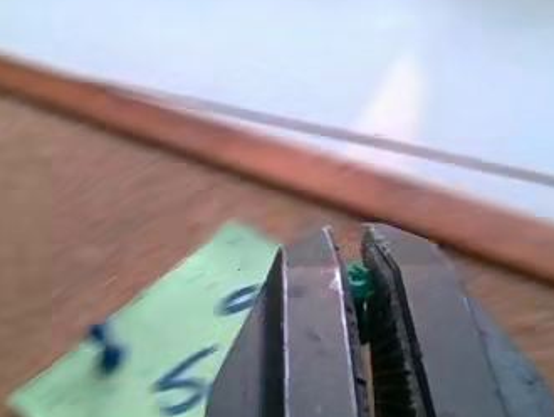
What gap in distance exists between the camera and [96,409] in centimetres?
15.5

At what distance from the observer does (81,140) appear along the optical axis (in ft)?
0.773

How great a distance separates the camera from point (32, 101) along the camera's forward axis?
25.9cm

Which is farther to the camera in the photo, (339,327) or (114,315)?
(114,315)

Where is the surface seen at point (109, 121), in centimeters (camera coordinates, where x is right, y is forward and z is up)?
(-6.1, 23.9, 3.1)

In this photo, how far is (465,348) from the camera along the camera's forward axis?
0.223ft

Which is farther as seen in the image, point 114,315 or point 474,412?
point 114,315

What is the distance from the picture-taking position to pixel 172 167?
0.715 ft

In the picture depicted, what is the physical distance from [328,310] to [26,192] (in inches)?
6.69

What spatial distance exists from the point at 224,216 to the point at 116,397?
0.064 m

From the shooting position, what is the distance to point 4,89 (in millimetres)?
268

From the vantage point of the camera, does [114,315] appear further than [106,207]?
No

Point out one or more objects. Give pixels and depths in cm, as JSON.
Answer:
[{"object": "small green pushpin", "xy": [358, 281], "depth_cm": 8.6}]

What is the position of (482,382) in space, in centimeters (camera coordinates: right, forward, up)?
(2.0, 6.4, -1.7)

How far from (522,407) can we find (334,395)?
0.058ft

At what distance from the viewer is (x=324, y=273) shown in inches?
3.24

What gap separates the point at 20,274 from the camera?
0.191m

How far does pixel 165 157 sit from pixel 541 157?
12.4cm
